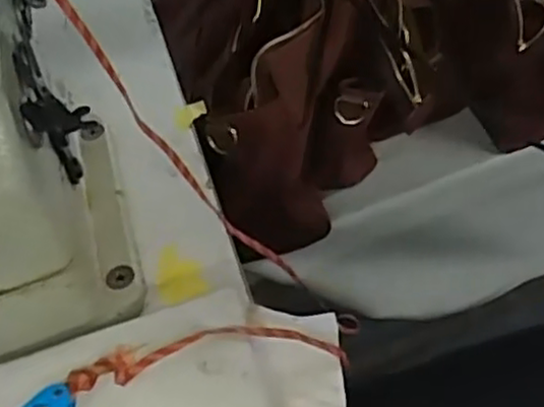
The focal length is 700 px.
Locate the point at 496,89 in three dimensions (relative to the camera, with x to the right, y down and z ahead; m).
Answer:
(0.205, -0.103, 0.616)

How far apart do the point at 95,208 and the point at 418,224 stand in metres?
0.395

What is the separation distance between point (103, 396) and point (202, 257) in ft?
0.327

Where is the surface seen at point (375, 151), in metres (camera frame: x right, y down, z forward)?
(0.109, -0.054, 0.727)

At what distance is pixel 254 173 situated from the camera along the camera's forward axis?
569 millimetres

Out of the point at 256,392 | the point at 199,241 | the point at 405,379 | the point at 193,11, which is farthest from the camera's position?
the point at 193,11

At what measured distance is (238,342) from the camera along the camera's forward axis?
0.368 metres

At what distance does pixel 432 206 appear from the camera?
28.53 inches

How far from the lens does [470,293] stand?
0.871 metres

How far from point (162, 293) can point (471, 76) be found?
1.158 feet

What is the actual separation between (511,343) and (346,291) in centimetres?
26.9

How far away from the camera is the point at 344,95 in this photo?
0.576 m

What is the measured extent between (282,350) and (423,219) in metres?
0.388

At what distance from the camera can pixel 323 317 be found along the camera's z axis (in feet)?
1.345

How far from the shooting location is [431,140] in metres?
0.723

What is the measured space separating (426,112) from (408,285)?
0.252m

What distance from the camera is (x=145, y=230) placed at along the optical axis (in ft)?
1.428

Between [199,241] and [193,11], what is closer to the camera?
[199,241]

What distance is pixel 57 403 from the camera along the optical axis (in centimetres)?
35.1

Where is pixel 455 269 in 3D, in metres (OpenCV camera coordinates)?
(0.213, 0.075, 0.817)

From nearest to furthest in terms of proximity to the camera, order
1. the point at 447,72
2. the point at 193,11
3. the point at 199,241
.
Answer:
the point at 199,241
the point at 447,72
the point at 193,11

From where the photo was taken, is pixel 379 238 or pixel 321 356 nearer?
pixel 321 356

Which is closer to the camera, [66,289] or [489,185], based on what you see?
[66,289]
